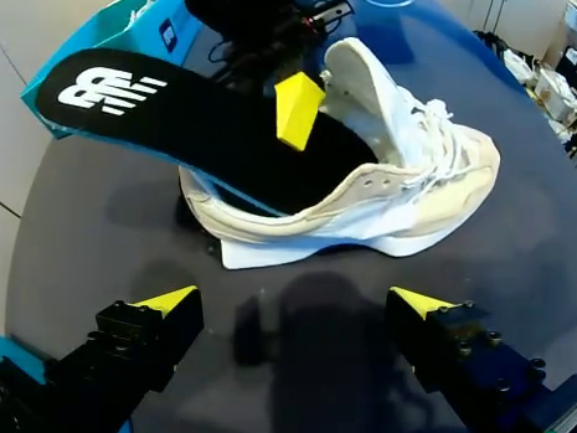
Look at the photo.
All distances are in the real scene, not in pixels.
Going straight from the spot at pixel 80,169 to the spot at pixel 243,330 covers 358 millimeters.
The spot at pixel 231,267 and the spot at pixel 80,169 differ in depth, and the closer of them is the spot at pixel 231,267.
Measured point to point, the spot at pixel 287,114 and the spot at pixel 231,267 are 148 millimeters apart.
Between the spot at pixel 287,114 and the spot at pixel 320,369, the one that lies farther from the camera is the spot at pixel 320,369.
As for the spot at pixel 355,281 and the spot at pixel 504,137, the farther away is the spot at pixel 504,137.
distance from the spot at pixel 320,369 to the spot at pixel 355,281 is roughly 82 millimeters
